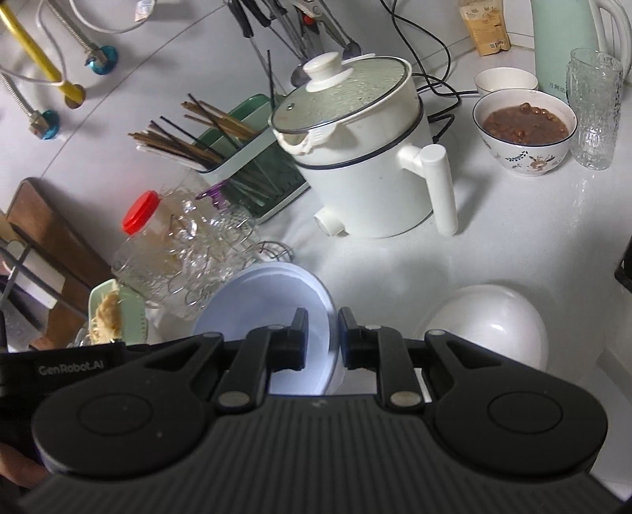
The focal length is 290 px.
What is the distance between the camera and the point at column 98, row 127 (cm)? Approx. 37.6 centimetres.
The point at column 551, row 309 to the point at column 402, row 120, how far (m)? Approx. 0.238 metres.
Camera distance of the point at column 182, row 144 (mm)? Approx. 382 millimetres.
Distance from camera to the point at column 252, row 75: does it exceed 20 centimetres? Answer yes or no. Yes.
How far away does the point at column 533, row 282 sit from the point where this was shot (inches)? Approx. 9.5 inches.
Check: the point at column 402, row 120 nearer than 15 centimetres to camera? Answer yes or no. No.
